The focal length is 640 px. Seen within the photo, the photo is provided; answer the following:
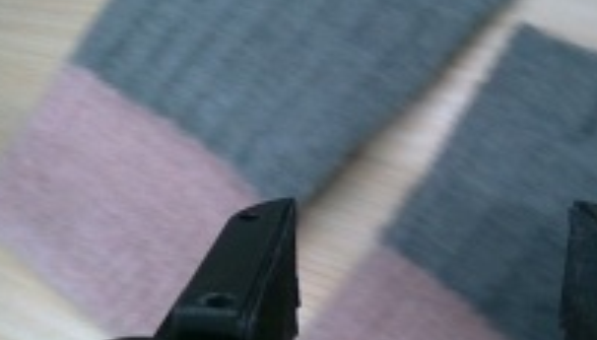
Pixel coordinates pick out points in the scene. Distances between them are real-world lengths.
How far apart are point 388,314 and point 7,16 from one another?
0.564 feet

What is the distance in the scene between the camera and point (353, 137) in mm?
155

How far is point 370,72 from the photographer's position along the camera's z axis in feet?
0.523

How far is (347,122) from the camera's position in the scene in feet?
0.513

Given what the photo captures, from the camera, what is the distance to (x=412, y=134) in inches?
6.38

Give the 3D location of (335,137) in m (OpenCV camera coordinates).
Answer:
(0.009, -0.008, 0.156)

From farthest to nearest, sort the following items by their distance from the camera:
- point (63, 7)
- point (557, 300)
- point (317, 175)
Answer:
point (63, 7), point (317, 175), point (557, 300)

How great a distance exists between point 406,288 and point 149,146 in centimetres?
7.8

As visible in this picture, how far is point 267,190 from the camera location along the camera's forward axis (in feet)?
0.519

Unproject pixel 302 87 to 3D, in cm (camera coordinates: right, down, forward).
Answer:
(0.2, -2.1, 16.5)

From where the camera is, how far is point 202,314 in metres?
0.070

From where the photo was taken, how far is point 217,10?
18.2cm

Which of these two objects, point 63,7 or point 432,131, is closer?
point 432,131

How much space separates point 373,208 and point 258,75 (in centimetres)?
4.6

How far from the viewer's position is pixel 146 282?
0.160 metres

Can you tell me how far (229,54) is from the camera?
0.176 metres

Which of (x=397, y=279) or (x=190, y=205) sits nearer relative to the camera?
(x=397, y=279)

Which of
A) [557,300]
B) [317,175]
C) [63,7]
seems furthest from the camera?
[63,7]

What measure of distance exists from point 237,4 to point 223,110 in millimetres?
32

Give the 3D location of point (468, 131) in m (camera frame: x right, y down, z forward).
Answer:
(0.040, -0.009, 0.148)

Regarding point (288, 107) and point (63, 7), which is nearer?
point (288, 107)

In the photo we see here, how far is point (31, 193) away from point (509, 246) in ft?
0.414
